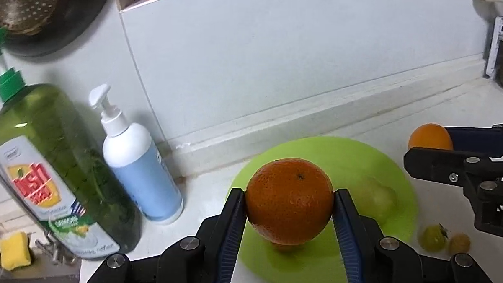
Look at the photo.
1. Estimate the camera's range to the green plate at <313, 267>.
~0.225 m
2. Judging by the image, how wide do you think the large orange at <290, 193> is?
~0.038 m
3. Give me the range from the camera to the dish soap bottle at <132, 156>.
~0.226 m
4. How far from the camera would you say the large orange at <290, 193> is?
~0.104 m
